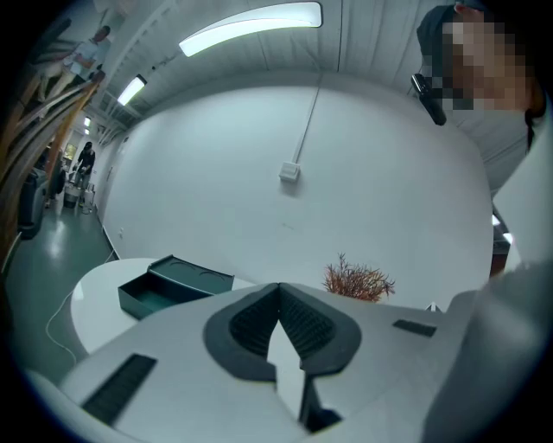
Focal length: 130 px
[INFO] pixel (332, 144) distance from lens: 63.4 cm.
[INFO] farther from camera (pixel (206, 144) vs pixel (323, 103)): Pixel (206, 144).
[INFO] distance from camera to pixel (248, 226): 65.0 cm.
[INFO] estimated 3D distance, pixel (206, 144) to pixel (283, 176): 68.5 cm.
